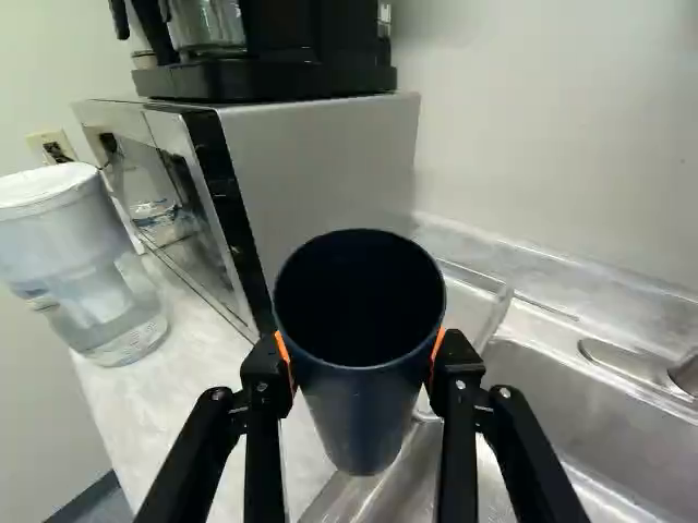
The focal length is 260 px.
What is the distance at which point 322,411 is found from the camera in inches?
5.01

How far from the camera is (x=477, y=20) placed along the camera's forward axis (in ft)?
1.25

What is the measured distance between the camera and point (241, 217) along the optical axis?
262 millimetres

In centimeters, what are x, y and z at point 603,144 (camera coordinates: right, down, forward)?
(34.9, -18.2, 36.3)

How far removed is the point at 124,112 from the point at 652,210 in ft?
2.27

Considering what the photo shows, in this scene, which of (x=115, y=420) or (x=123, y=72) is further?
(x=123, y=72)

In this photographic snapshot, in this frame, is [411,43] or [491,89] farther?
[411,43]

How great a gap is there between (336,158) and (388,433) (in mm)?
303

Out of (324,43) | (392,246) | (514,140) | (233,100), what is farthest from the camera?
(514,140)

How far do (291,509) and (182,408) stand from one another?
0.20 metres

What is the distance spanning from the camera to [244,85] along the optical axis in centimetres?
25.0

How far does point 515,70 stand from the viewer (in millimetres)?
385

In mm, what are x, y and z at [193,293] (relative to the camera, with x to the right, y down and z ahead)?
(-329, 44, 517)

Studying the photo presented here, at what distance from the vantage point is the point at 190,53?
1.162 ft

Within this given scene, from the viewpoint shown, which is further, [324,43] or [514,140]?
[514,140]

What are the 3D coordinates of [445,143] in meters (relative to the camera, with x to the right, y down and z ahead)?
(0.165, -0.245, 0.496)

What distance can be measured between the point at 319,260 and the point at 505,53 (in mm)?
465

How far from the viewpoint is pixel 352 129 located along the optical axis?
0.34 metres

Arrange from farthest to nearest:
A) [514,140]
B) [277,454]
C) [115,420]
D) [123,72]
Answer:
[123,72], [514,140], [115,420], [277,454]

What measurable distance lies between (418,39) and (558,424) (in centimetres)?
69.0

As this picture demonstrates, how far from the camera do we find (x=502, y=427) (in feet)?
0.36

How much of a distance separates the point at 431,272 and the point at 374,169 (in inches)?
12.28

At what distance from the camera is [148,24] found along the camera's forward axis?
1.138 feet
